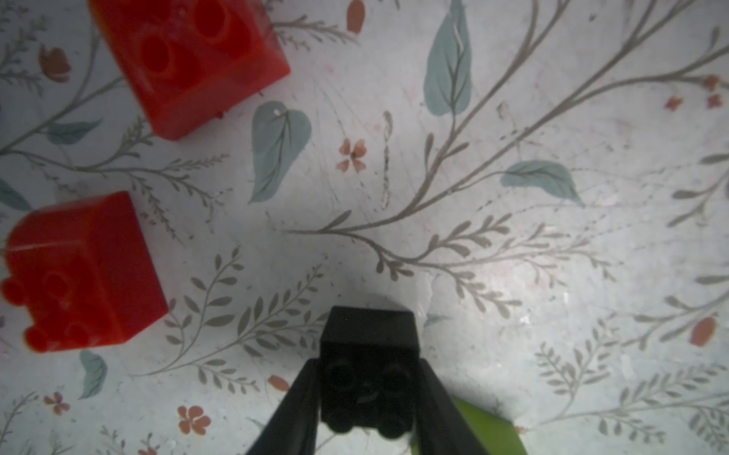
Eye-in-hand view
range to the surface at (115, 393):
11.5 cm
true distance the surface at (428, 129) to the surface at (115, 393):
17.0 cm
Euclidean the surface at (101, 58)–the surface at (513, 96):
13.3 cm
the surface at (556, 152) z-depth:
7.9 cm
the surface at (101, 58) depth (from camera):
8.4 cm
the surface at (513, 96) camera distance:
7.7 cm
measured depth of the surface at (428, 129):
8.1 cm
